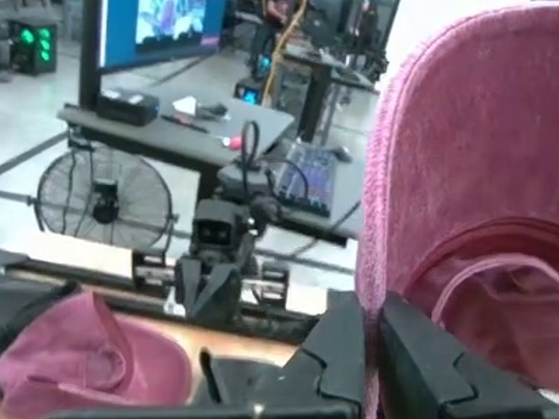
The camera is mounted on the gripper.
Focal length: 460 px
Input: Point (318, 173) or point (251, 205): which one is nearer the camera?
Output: point (251, 205)
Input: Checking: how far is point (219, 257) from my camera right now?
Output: 0.54 m
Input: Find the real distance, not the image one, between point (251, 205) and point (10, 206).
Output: 2.36 m
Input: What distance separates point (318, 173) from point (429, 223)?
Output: 1.14 m
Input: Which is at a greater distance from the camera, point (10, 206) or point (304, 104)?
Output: point (304, 104)
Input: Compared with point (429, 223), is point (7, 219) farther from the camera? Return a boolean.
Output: true
